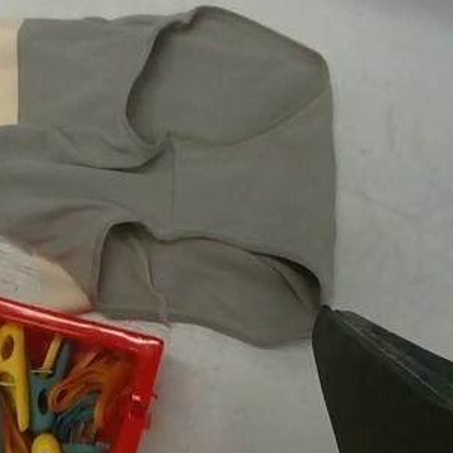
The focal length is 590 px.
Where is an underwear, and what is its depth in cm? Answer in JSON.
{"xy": [195, 167], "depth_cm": 38.0}
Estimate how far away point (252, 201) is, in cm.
37.3
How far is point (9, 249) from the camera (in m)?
0.375
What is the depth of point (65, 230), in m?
0.334
